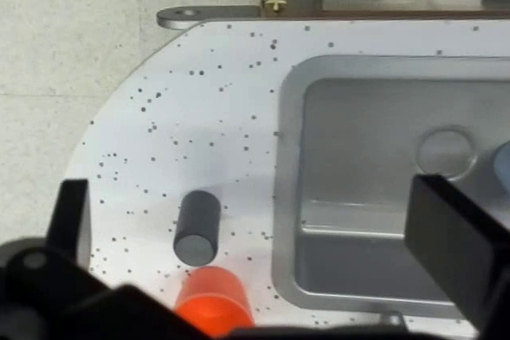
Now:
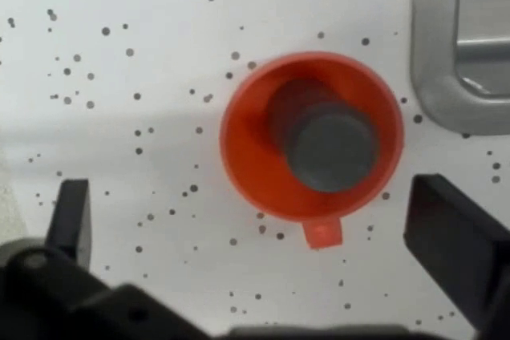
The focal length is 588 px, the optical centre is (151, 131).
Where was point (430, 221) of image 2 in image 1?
on the gripper
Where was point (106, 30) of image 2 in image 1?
[114, 236]
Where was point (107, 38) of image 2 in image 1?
[115, 240]
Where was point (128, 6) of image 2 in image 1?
[127, 227]
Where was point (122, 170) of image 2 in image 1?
hidden
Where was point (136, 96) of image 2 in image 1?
[129, 269]
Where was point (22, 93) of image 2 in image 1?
hidden
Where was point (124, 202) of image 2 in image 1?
hidden
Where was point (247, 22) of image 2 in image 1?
hidden
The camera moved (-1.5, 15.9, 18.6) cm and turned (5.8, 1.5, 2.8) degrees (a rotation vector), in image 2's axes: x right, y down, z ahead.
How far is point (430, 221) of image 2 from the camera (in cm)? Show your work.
Same point in image 1: it moves with the camera, so can't triangulate
Depth ≈ 14.5 cm
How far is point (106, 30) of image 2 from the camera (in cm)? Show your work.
Same point in image 1: (114, 236)
Lens distortion: small
Without the rotation = (114, 236) rotated by (-5.8, -1.5, -2.8) degrees = (104, 301)
Disparity in y = 301 - 30 = 271 px
Pixels from centre = 301 - 131 = 170 px
Depth = (focal length * move down - pixels from centre * move ahead) / disparity = (588 * 15.9 - 170 * 18.6) / 271 = (9349.2 - 3162) / 271 = 6187.2 / 271 = 22.8 cm
